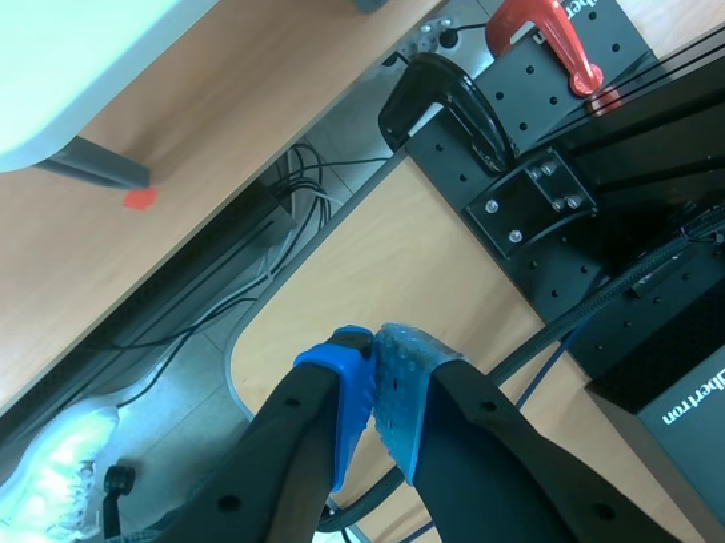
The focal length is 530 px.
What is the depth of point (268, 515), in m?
0.066
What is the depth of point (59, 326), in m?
0.447
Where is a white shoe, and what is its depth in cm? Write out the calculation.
Pixel: (36, 513)
Edge pixels: (19, 463), (99, 529)
Apparent span = √((99 − 19)² + (529 − 463)²) = 104 px
Real span ≈ 13.5 cm
Distance from the camera = focal length × real span ÷ apparent span = 530 × 13.5 ÷ 104 = 68.8 cm
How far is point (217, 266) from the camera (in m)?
0.665
